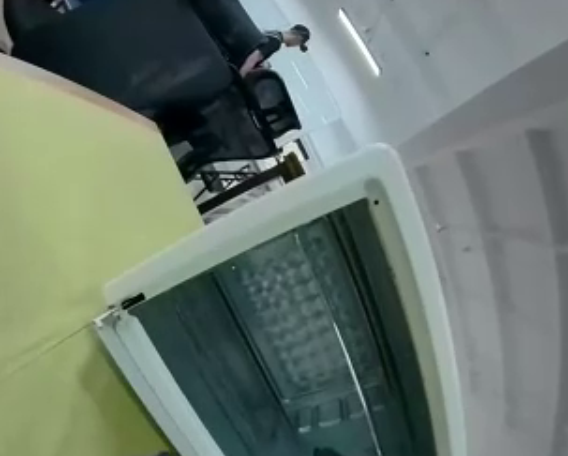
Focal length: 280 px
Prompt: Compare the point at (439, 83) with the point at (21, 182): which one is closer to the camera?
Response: The point at (21, 182) is the nearer one.

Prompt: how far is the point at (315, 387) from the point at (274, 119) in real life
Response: That's roughly 1124 mm.

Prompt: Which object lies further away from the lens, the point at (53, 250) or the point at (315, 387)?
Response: The point at (315, 387), it's more distant.

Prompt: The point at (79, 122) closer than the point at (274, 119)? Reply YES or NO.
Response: YES

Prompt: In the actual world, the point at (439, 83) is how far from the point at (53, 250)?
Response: 4713 mm or so.

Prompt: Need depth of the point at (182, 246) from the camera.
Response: 195 mm from the camera.

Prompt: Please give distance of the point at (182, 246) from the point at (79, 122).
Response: About 288 mm apart.

